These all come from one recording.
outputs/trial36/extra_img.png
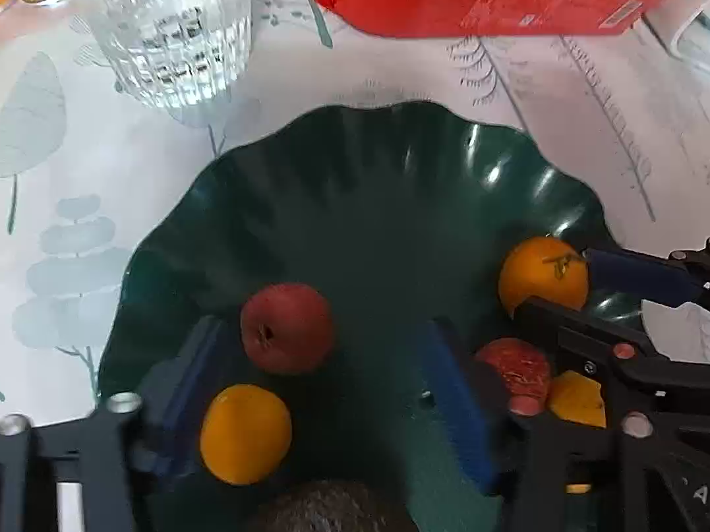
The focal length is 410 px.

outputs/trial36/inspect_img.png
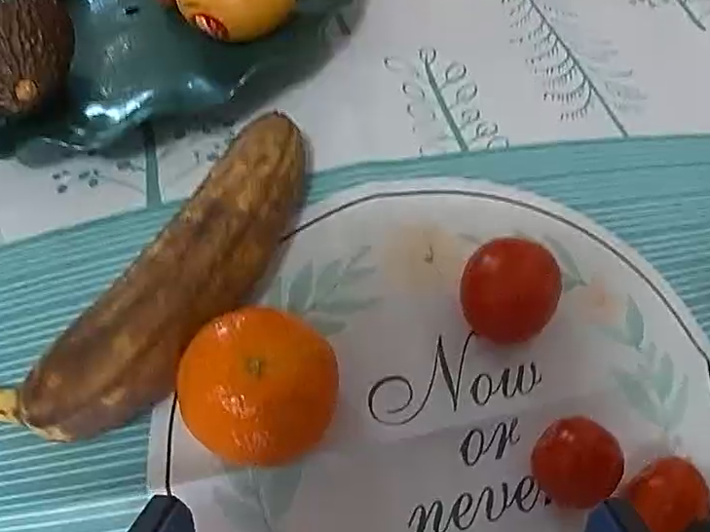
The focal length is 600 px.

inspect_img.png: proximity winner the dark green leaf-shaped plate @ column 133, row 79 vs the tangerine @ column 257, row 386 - The tangerine
